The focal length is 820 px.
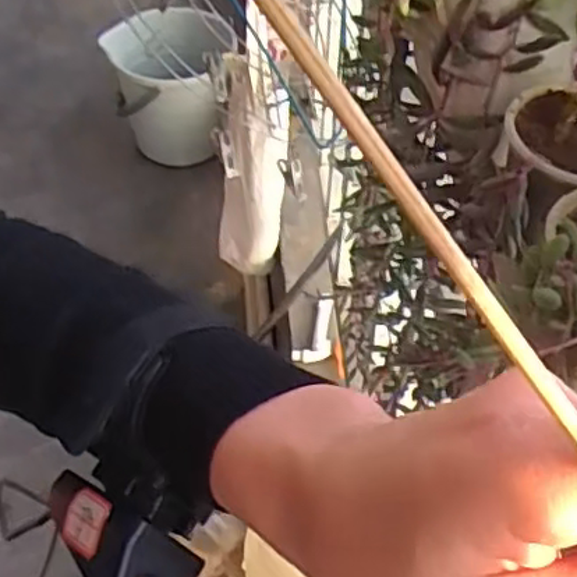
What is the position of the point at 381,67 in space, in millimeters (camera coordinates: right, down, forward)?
(57, -135, 502)

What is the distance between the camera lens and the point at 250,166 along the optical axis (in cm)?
131.1

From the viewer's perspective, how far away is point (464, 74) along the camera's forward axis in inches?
16.49

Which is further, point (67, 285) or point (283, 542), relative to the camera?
point (67, 285)

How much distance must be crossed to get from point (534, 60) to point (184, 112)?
1.361 metres

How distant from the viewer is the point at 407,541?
0.179 m

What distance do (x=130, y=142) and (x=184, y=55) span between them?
273 millimetres

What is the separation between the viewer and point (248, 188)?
4.380 feet

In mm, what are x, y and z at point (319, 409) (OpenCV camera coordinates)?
(9, 35, 241)

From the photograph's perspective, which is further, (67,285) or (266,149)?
(266,149)

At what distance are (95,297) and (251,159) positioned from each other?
3.336ft

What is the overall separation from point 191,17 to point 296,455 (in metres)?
1.616

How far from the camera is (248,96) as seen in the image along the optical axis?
4.058ft

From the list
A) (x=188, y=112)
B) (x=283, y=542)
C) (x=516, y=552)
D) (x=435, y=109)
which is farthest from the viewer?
(x=188, y=112)

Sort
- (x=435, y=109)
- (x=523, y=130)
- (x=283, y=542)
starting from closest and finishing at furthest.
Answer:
(x=283, y=542)
(x=523, y=130)
(x=435, y=109)

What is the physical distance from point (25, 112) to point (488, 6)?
1.757 metres

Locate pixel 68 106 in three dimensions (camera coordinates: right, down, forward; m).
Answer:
(-0.511, -0.424, 1.937)

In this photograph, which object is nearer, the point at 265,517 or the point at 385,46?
the point at 265,517

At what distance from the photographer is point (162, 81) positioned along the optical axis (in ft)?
5.328

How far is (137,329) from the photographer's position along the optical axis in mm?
287

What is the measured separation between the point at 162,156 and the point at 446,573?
1738mm

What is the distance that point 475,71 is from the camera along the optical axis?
16.36 inches

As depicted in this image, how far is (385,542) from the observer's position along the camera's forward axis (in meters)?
0.188
